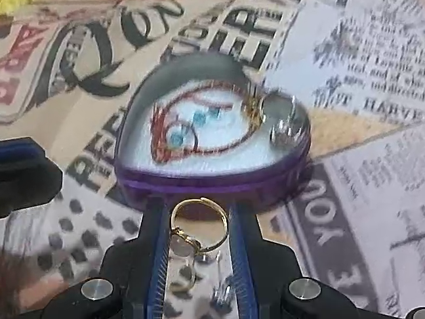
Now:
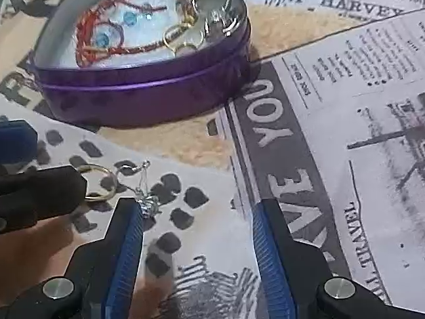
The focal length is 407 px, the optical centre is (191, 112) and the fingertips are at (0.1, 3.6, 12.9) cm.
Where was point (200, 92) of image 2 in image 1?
[264, 192]
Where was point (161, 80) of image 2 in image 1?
[236, 185]
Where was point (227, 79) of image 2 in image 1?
[287, 181]
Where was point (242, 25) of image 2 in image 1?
[306, 135]
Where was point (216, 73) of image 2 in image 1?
[282, 178]
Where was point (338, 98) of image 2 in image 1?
[381, 202]
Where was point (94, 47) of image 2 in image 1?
[170, 146]
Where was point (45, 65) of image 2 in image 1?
[122, 160]
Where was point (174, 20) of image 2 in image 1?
[240, 121]
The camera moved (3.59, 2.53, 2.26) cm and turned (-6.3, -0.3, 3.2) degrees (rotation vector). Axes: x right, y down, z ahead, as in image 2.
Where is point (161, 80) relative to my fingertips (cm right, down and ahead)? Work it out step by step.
Same point in image 1: (236, 185)
Lens distortion: small
Corrected for the turn = (236, 185) rotated by (6.3, 0.3, -3.2) degrees = (240, 137)
Parallax in x = 240 - 161 = 79 px
Pixels from centre = 240 - 191 = 49 px
Depth = (focal length × move right - pixels from centre × move ahead) / parallax = (407 × 3.59 - 49 × 2.26) / 79 = (1461.13 - 110.74) / 79 = 1350.39 / 79 = 17.1 cm
Right of the camera = (x - centre x) × depth / focal length = (161 - 191) × 17.1 / 407 = -1.3 cm
Down from the camera = (y - centre y) × depth / focal length = (80 - 112) × 17.1 / 407 = -1.3 cm
From the fingertips = (right, down, depth) - fingertips = (-1.3, -1.3, 17.1) - (0.1, 3.6, 12.9) = (-1.4, -4.9, 4.2) cm
Would the fingertips close on that exact spot? no
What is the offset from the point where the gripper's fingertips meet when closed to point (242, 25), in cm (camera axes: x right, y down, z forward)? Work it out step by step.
Same point in image 1: (306, 135)
Lens distortion: small
Corrected for the turn = (306, 135) rotated by (6.3, 0.3, -3.2) degrees = (308, 84)
Parallax in x = 308 - 242 = 66 px
Pixels from centre = 308 - 191 = 117 px
Depth = (focal length × move right - pixels from centre × move ahead) / parallax = (407 × 3.59 - 117 × 2.26) / 66 = (1461.13 - 264.42) / 66 = 1196.71 / 66 = 18.1 cm
Right of the camera ≈ 2.4 cm
Down from the camera ≈ -4.0 cm
From the fingertips = (right, down, depth) - fingertips = (2.4, -4.0, 18.1) - (0.1, 3.6, 12.9) = (2.3, -7.6, 5.2) cm
Would the fingertips close on that exact spot? no
